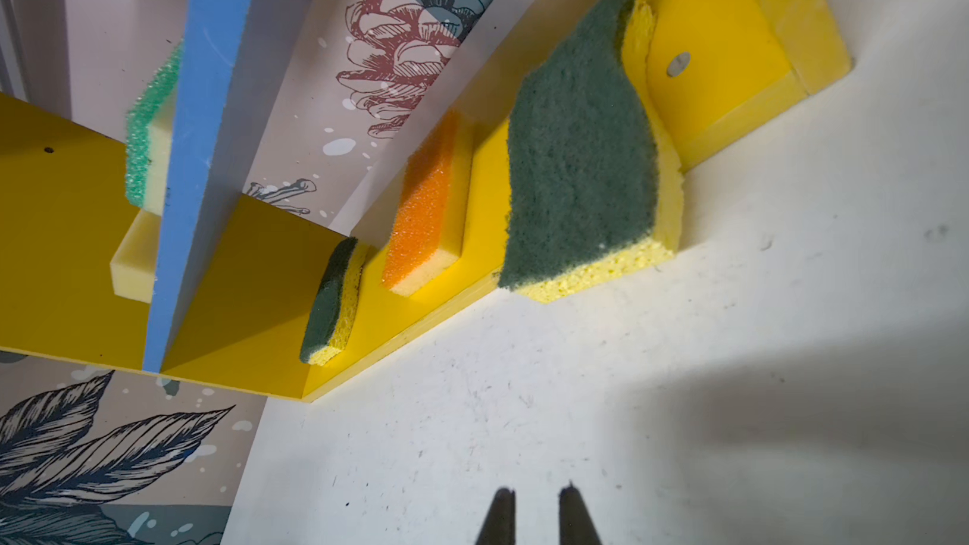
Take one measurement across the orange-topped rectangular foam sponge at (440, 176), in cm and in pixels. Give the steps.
Real size ≈ 12.0 cm
Edges: (415, 291), (455, 112)
Size in pixels = √((455 − 415)² + (291 − 112)²) = 183 px
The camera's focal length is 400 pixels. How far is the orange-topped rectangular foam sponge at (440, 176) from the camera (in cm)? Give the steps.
Distance = focal length × real size ÷ size in pixels = 400 × 12.0 ÷ 183 = 26.2 cm
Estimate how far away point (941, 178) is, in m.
0.090
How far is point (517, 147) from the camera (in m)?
0.183
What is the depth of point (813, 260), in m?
0.105
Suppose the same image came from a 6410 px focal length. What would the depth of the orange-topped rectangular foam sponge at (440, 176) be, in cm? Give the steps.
Distance = focal length × real size ÷ size in pixels = 6410 × 12.0 ÷ 183 = 420.3 cm
